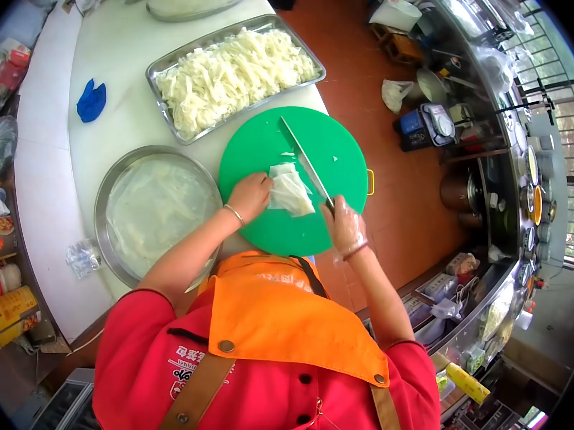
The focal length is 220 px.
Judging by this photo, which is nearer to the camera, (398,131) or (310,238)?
(310,238)

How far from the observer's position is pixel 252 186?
48.4cm

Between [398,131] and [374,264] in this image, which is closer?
[374,264]

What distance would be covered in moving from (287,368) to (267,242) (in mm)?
416

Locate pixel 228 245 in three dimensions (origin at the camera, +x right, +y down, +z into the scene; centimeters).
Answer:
(-15.1, 7.9, 55.3)

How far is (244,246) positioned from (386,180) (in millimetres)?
1275

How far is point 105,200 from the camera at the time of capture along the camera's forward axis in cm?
51.9

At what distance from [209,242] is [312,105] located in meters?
0.492

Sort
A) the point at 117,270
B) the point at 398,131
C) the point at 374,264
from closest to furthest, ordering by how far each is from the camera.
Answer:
the point at 374,264
the point at 117,270
the point at 398,131

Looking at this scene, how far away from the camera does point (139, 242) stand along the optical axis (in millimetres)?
539

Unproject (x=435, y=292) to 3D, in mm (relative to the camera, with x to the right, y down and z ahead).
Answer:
(1166, 599, 1350)

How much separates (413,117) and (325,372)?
64.98 inches

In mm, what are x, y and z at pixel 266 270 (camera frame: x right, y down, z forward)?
(-41, 109, 427)

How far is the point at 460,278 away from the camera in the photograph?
132.6cm

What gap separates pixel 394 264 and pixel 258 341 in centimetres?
159.6

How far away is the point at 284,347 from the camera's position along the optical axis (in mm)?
184

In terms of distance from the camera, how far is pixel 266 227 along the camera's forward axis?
22.76 inches

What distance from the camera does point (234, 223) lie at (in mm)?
449

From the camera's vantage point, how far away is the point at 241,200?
474 millimetres

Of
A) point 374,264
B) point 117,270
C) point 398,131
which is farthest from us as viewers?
point 398,131

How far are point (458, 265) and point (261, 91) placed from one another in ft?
6.092

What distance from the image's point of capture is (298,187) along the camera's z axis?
0.572m
